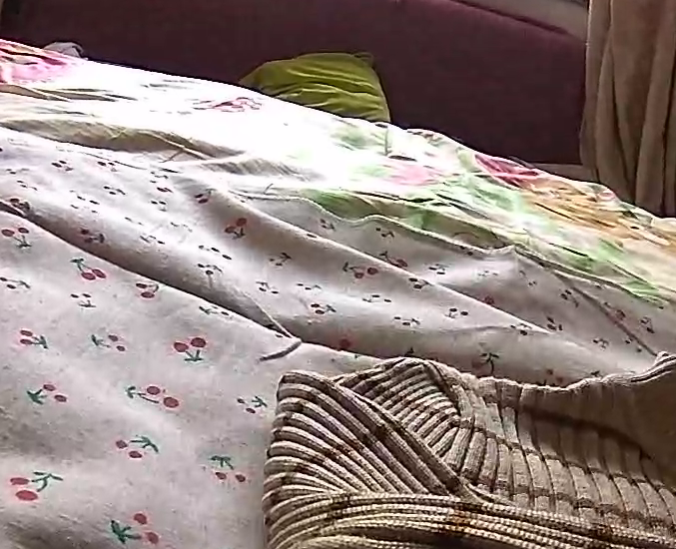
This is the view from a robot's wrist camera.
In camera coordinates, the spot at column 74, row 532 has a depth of 17.0cm.
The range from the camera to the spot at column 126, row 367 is 26.2cm.
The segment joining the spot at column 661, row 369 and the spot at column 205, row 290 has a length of 21.1cm.
